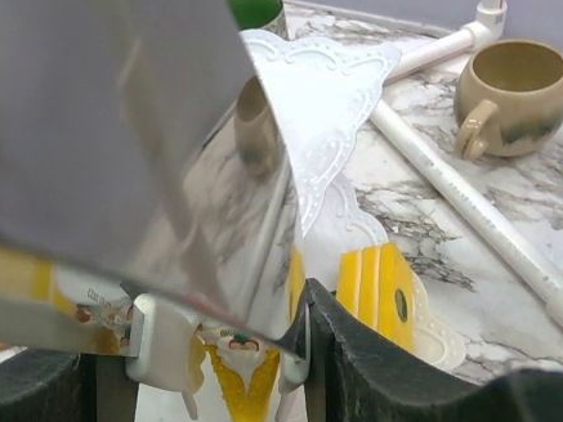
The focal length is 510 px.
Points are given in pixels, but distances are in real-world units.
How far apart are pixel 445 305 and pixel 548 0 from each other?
0.40 metres

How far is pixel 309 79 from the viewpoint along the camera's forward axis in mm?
234

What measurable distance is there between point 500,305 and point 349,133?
0.29 metres

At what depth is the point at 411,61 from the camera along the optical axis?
622mm

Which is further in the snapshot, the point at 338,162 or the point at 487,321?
the point at 487,321

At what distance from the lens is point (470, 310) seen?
0.42 meters

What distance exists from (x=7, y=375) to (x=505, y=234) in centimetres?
42.7

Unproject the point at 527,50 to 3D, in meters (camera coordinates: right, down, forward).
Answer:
(0.237, -0.154, 0.504)

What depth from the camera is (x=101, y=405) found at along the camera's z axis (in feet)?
0.30

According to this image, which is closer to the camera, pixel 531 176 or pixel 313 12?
pixel 531 176

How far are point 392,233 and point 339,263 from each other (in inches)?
7.80

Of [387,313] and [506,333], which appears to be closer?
[387,313]

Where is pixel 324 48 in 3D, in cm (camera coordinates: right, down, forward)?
(1.9, -7.6, 23.9)

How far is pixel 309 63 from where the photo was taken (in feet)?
0.78

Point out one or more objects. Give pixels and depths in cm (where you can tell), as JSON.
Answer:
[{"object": "yellow cake slice", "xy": [250, 395]}, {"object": "stand", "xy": [314, 106], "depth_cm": 22.4}]

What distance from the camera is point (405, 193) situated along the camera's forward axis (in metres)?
0.52

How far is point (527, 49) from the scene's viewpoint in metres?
0.50

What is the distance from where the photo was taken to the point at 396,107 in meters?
0.61
